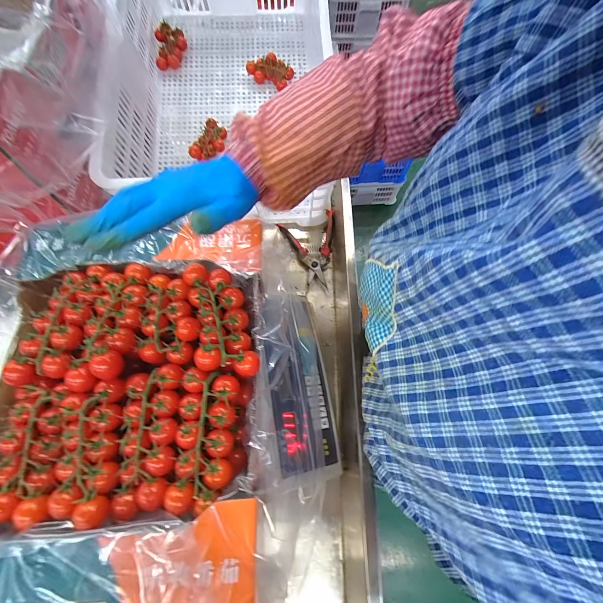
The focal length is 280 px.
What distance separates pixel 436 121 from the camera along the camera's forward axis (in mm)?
268

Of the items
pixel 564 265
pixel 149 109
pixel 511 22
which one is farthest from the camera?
pixel 149 109

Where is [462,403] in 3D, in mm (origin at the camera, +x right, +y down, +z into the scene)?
(83, 52, 145)

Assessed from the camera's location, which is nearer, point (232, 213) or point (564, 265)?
point (564, 265)

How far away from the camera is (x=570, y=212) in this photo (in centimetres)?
9.2

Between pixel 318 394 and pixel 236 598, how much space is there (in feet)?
0.808

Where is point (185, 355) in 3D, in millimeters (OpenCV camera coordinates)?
(-128, 59, 310)

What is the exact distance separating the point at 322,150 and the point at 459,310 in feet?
0.674

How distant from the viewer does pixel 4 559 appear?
0.230 m

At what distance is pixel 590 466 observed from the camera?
0.106 metres

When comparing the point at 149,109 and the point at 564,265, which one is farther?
the point at 149,109

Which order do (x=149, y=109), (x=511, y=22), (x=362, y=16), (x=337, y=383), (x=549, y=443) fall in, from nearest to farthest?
(x=549, y=443) → (x=511, y=22) → (x=337, y=383) → (x=149, y=109) → (x=362, y=16)

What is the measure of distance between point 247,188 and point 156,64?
685mm

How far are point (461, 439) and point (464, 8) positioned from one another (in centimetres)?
33.2

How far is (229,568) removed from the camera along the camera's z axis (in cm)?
23.3

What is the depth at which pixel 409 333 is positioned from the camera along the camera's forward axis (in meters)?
0.188

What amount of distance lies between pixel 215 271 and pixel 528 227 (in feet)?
0.988

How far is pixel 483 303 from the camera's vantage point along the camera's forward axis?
12.9 cm

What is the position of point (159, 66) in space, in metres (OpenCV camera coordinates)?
(-0.346, -0.573, 0.687)

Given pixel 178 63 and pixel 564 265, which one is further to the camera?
pixel 178 63

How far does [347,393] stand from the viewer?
18.94 inches

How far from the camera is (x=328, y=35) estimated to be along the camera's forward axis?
77.2 centimetres

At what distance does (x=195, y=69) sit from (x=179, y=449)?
85.7cm
